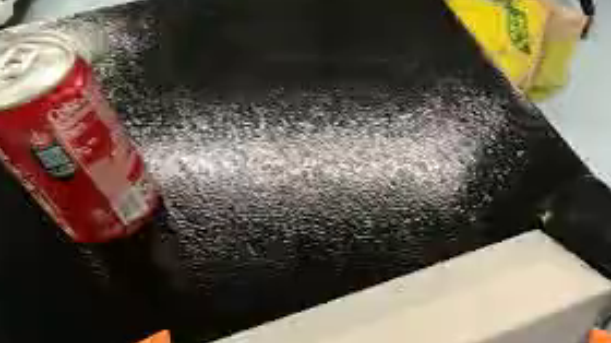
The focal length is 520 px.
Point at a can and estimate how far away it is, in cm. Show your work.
Pixel: (64, 138)
Edge pixels: (12, 169), (108, 105)
Size in the image = sqrt((108 - 12)**2 + (169 - 105)**2) = 115 px
Real size ~ 5.3 cm
Distance = focal length * real size / size in the image = 520 * 5.3 / 115 = 24.0 cm
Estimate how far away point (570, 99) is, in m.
1.557
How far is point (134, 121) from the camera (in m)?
0.366
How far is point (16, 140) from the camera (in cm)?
23.2
